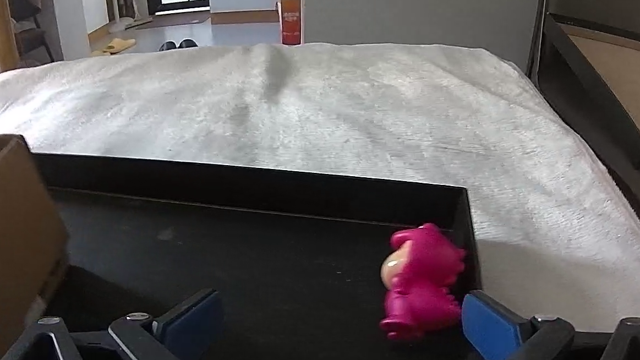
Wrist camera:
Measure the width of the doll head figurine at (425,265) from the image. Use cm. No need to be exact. 3 cm
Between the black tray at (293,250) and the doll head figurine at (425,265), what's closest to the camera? the doll head figurine
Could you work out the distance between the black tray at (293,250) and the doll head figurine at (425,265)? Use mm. 79 mm
